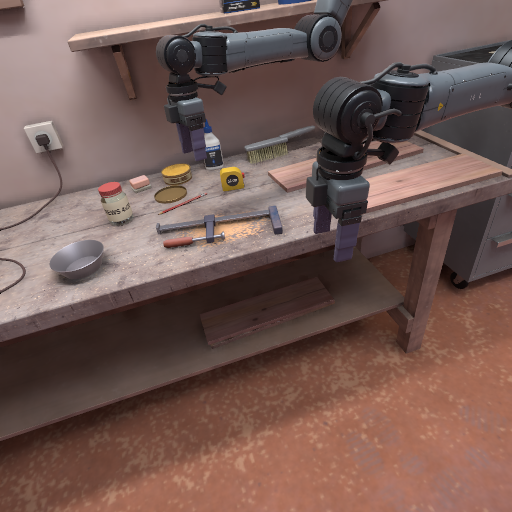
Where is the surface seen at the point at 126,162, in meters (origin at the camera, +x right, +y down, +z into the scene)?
(-0.472, -0.341, 1.305)

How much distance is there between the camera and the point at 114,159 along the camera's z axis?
4.222ft

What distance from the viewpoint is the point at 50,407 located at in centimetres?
119.6

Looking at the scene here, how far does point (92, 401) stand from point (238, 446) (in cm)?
52.3

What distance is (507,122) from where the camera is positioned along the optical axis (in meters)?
1.209

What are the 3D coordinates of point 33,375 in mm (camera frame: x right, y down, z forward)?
(-813, 437, 1309)

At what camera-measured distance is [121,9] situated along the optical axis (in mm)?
1057

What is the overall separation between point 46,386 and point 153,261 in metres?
0.752

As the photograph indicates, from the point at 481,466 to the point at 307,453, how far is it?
544mm

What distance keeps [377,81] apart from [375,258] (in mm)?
1612

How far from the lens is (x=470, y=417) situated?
125.2 cm

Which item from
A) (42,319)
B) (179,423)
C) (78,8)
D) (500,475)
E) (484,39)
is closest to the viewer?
(42,319)

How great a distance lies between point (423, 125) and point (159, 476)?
4.260 feet

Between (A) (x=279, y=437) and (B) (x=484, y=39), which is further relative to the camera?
(B) (x=484, y=39)

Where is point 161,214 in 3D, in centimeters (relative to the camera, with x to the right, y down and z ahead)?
(-28.6, -12.6, 108.4)

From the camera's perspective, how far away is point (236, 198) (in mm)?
1111

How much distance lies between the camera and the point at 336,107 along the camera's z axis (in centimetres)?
43.4

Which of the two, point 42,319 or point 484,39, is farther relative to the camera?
point 484,39

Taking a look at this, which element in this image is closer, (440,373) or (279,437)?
(279,437)

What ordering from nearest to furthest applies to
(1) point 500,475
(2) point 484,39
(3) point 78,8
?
(3) point 78,8 → (1) point 500,475 → (2) point 484,39

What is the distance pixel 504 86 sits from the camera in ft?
1.781

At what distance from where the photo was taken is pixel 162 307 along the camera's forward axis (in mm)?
1516

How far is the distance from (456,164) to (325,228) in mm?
712
